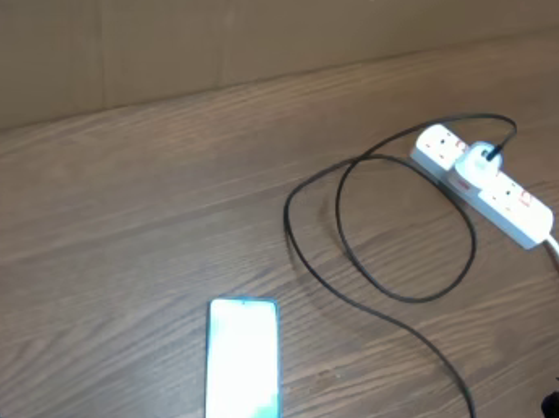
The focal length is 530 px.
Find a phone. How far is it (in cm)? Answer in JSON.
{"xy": [242, 410], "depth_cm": 53.0}
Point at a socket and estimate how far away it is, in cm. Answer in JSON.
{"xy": [504, 203], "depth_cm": 68.5}
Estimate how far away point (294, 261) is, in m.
0.619
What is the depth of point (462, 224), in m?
0.689
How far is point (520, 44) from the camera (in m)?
0.866
